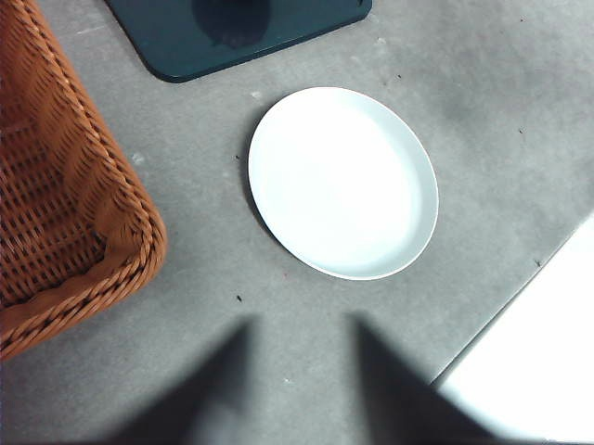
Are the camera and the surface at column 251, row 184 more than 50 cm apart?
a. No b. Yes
a. No
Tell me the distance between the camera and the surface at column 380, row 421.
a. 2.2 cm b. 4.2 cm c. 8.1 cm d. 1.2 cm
c. 8.1 cm
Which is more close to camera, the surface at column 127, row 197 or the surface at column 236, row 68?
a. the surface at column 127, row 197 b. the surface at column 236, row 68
a. the surface at column 127, row 197
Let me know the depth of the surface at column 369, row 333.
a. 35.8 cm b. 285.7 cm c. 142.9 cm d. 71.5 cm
a. 35.8 cm
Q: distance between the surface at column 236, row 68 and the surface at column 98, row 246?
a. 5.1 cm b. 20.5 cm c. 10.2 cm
b. 20.5 cm
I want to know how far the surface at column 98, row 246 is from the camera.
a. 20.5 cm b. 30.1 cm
b. 30.1 cm
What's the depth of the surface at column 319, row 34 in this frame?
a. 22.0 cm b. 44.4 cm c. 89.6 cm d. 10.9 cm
b. 44.4 cm
